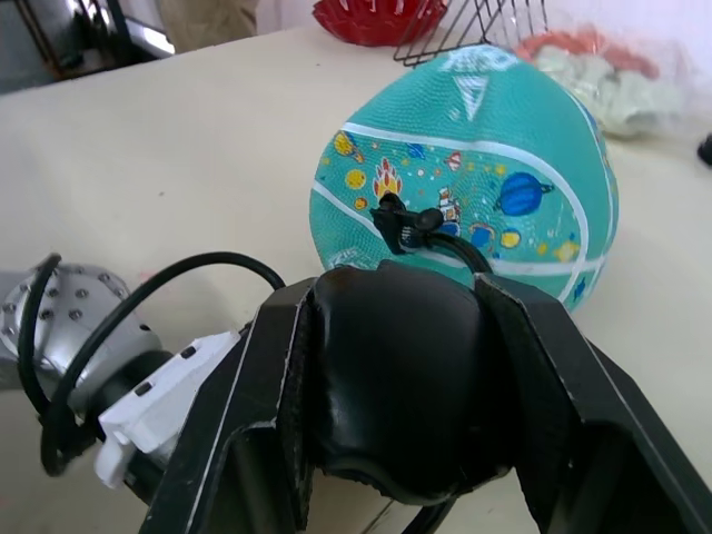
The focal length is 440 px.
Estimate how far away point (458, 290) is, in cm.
8.5
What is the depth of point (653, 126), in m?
0.446
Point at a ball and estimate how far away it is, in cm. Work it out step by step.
Position in the image: (475, 138)
Opposite edges: (330, 143), (616, 192)
Size in the image = sqrt((616 - 330)^2 + (192 - 143)^2) = 290 px
Real size: about 16.3 cm
Distance from the camera = focal length * real size / size in the image = 440 * 16.3 / 290 = 24.7 cm
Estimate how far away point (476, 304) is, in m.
0.083
